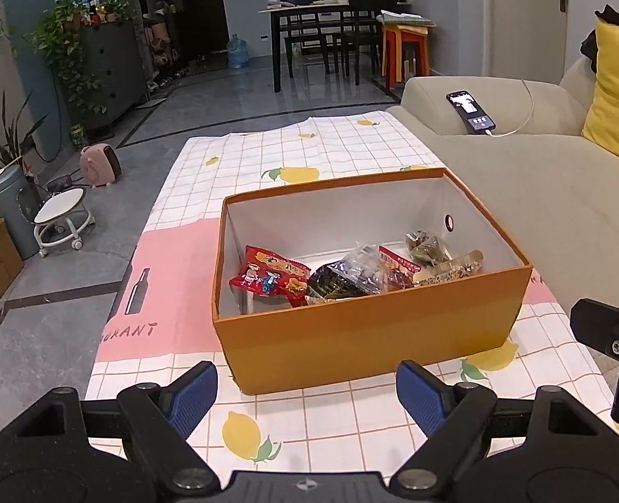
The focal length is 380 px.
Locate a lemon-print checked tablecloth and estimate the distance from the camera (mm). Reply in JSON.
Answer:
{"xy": [319, 426], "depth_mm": 336}

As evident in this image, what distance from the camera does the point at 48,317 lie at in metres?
1.09

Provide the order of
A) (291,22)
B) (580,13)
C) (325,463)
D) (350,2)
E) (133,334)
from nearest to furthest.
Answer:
(325,463) → (133,334) → (580,13) → (350,2) → (291,22)

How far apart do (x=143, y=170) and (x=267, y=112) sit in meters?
1.04

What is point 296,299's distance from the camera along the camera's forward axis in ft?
1.36

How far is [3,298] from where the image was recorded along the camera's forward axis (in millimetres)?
1199

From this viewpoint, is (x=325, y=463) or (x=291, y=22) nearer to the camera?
(x=325, y=463)

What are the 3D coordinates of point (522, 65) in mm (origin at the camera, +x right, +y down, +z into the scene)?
(1539, -1377, 2234)

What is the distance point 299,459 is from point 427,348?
163mm

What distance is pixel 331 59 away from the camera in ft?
12.64

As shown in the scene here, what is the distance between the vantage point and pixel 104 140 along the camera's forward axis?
103.40 inches

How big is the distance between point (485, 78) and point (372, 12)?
94.99 inches

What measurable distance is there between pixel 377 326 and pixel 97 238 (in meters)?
1.48

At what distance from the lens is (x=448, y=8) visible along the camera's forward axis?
2130 mm

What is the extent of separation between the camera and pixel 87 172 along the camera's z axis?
1845 millimetres

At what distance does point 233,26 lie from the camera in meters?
4.26

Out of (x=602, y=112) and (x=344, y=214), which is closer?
(x=344, y=214)

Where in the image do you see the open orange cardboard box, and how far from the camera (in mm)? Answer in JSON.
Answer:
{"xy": [370, 329], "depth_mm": 327}

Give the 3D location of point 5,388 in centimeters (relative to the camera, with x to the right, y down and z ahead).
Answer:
(-94.5, 40.5, 84.8)

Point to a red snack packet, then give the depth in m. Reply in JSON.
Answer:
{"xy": [271, 276], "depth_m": 0.428}
